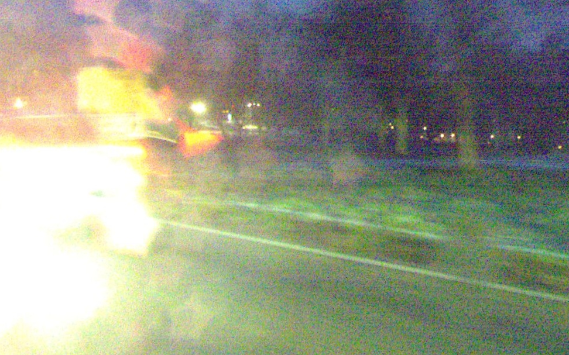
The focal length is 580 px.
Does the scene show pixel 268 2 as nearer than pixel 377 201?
No

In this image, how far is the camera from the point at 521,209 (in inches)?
366

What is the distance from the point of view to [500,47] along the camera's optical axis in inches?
604

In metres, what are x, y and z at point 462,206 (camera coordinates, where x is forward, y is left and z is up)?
(9.98, -3.11, -0.51)

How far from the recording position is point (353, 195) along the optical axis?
38.0ft

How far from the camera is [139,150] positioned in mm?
6873

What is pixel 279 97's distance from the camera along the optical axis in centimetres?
4127

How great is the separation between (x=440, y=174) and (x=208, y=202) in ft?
24.3

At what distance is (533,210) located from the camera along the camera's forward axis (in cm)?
924

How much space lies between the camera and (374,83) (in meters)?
29.4

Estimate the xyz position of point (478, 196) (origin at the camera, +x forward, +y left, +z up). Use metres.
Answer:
(10.99, -3.74, -0.39)

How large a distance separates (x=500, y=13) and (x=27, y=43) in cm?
1111

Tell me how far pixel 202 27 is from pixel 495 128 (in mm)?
40356

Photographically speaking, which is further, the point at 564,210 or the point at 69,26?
the point at 69,26

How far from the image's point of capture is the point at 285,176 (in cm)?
1625

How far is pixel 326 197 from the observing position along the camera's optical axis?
11129mm

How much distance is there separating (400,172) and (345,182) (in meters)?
2.63

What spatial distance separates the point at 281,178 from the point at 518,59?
22.8 feet

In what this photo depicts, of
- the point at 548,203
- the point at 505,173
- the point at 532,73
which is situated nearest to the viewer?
the point at 548,203

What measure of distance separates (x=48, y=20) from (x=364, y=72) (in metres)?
13.2

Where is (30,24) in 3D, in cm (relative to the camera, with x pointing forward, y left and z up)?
(1409, 578, 344)

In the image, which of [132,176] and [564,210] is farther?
[564,210]

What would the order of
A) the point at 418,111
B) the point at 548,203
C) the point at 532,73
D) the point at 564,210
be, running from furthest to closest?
the point at 418,111 → the point at 532,73 → the point at 548,203 → the point at 564,210
